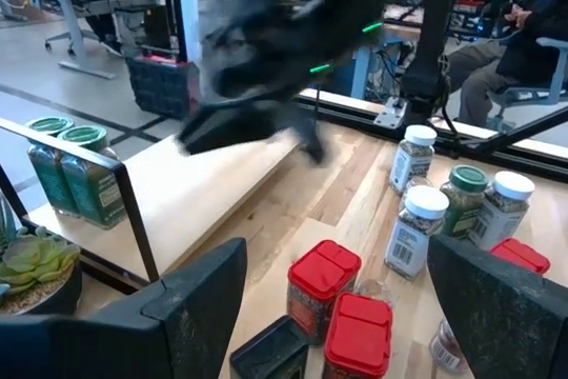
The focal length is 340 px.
Operator: If a tracker's offset is estimated x minus true x (rightward positive), and it put the estimate on the green-lidded spice jar at column 45, row 156 when the truth was the green lid at column 469, row 178, is the offset negative or positive?
Robot: negative
Operator: A robot must accept the correct claim about distance to the camera. Which does it accept: the potted plant at column 22, row 275 is nearer or the white-lidded jar at column 504, row 210 is nearer?
Robot: the potted plant is nearer
Operator: Assuming x increases rightward, does the white-lidded jar at column 504, row 210 have a smaller x-coordinate than the image's centre pixel?
Robot: no
Operator: If the arm drove the camera straight at either of the white-lidded jar at column 504, row 210 or the potted plant at column 22, row 275 at the same speed, which would leave more time to stop before impact?
Robot: the white-lidded jar
Operator: If objects were handed over in order from the top of the image to the bottom, which of the white-lidded jar at column 504, row 210 or the potted plant at column 22, row 275 would be handed over first?
Robot: the white-lidded jar
Operator: Which of right or left would make the claim 'the green lid at column 469, row 178 isn't on the gripper's ___' the truth, judging by the camera view?
Robot: left
